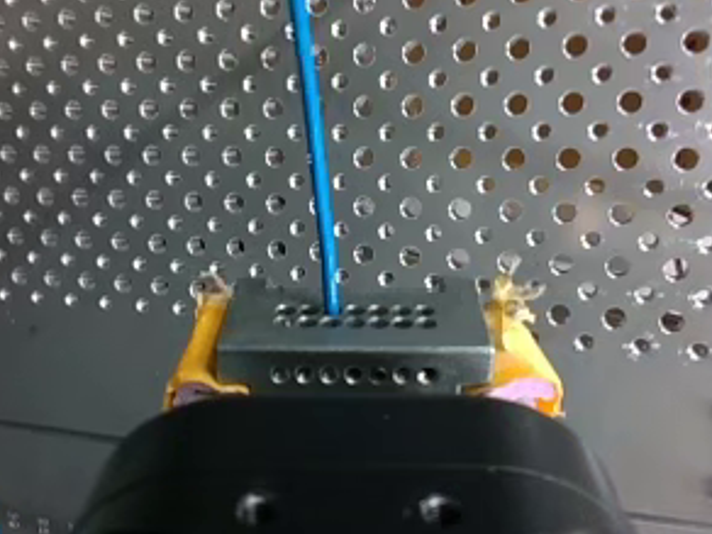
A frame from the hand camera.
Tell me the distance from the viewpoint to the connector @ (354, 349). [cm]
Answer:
10.8 cm
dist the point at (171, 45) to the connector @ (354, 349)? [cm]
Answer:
24.6 cm
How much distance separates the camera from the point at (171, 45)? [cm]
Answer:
31.5 cm
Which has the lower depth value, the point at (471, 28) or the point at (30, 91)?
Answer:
the point at (471, 28)
